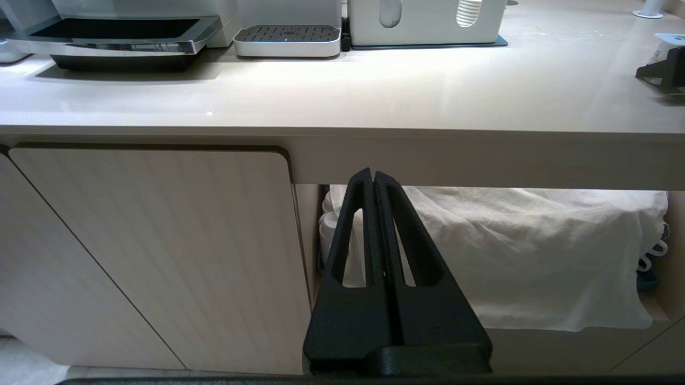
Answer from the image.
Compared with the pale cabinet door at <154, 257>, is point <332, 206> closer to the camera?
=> no
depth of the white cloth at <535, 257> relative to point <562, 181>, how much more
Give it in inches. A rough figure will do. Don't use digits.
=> ten inches
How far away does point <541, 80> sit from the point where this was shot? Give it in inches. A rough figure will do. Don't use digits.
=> twenty-one inches
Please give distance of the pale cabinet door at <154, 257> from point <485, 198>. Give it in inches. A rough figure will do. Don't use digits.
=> twenty-seven inches
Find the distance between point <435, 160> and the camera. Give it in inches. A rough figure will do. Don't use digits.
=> nineteen inches
